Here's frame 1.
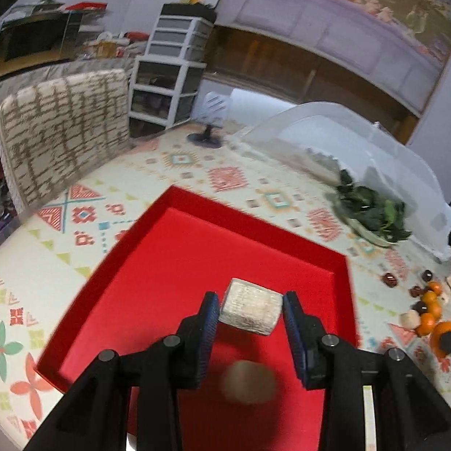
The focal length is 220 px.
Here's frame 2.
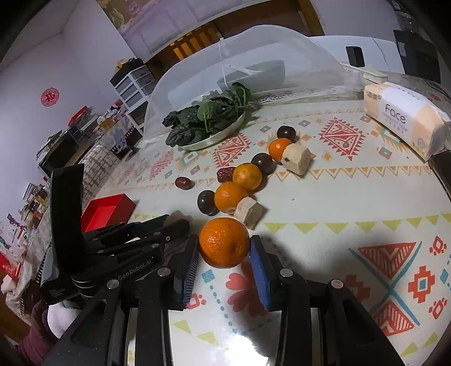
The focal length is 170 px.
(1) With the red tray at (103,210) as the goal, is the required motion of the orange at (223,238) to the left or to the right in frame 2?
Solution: left
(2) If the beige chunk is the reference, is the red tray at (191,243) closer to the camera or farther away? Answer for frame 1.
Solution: farther
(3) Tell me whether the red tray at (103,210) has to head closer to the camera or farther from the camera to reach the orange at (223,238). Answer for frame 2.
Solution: closer
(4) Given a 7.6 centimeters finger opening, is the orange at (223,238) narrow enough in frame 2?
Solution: yes
